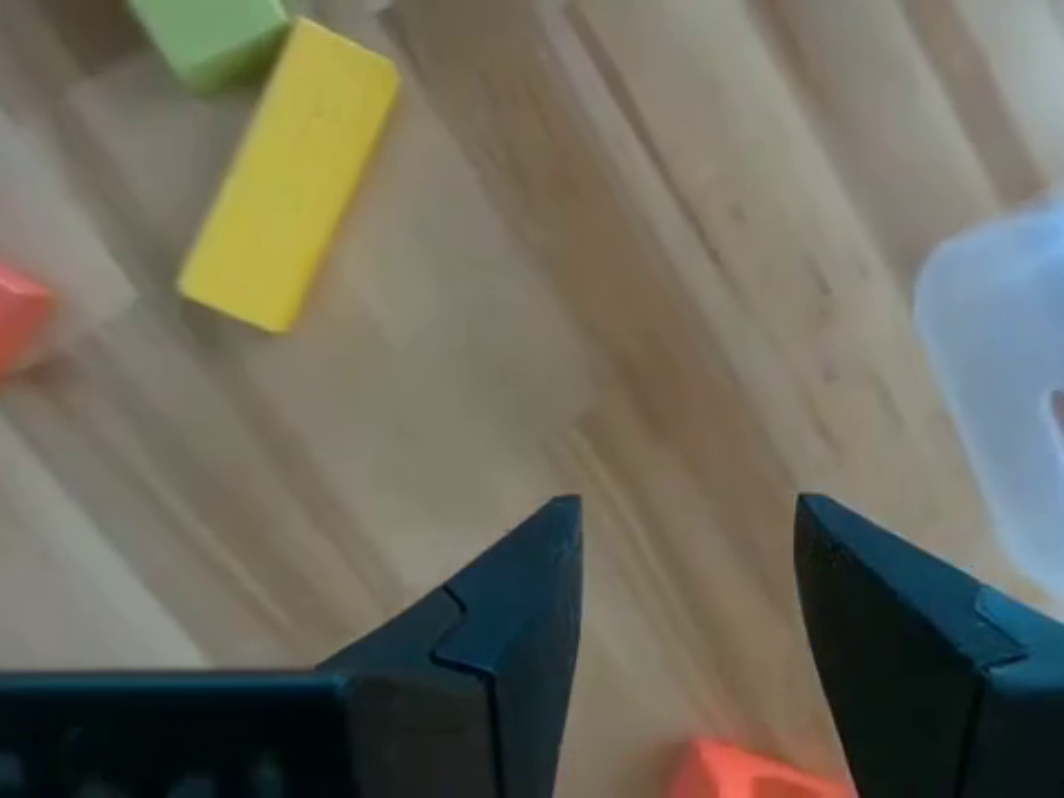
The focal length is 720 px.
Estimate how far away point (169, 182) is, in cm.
18.2
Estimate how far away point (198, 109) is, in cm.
18.2
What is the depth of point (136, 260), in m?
0.182
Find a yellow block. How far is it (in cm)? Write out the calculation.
Position in the image: (318, 123)
Endpoints: (230, 314), (352, 43)
Apparent size = √((352 - 230)² + (314 - 43)²) = 297 px
Real size ≈ 7.3 cm
Depth = focal length × real size / apparent size = 720 × 7.3 / 297 = 17.7 cm
